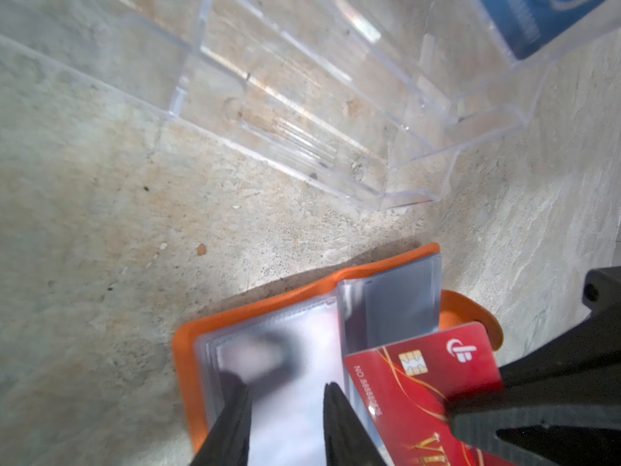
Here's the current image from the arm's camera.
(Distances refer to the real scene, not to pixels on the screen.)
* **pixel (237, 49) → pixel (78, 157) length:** 5.9 cm
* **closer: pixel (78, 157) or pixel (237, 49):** pixel (78, 157)
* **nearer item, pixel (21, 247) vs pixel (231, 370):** pixel (21, 247)
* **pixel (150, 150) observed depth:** 7.7 cm
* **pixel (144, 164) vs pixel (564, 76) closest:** pixel (144, 164)
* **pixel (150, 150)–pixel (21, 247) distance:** 4.1 cm
